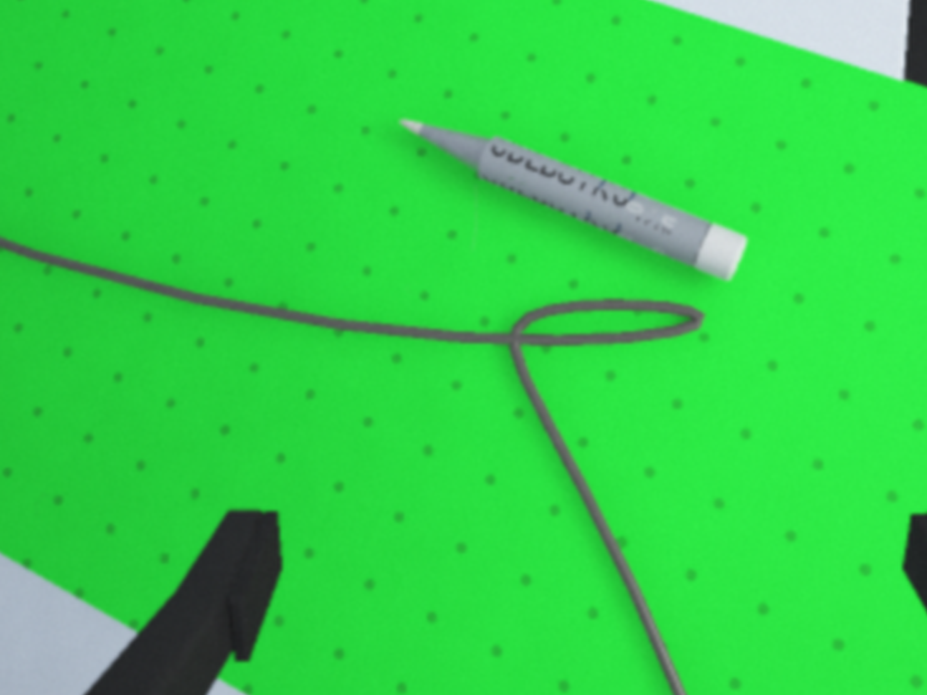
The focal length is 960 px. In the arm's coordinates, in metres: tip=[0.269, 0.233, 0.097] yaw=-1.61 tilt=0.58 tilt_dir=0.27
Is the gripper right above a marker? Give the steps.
Marker: pixel (592, 200)
Spot straight below the gripper: (657, 485)
Offset right in the picture ≈ -0.020 m
Offset up in the picture ≈ 0.099 m
Picture right, in the arm's axes = (cos(yaw), sin(yaw)) = (cos(-1.61), sin(-1.61)) = (-0.039, -0.999)
Picture up, in the arm's axes = (-sin(yaw), cos(yaw)) = (0.999, -0.039)
Move = offset right × picture right + offset up × picture up = -0.020 × (-0.039, -0.999) + 0.099 × (0.999, -0.039) = (0.100, 0.016) m
Target = tip + move = (0.269, 0.233) + (0.100, 0.016) = (0.369, 0.249) m
Length of the move = √(0.100² + 0.016²) = 0.101 m
Lined up (within 0.02 m)? 0.101 ≥ 0.02, so no
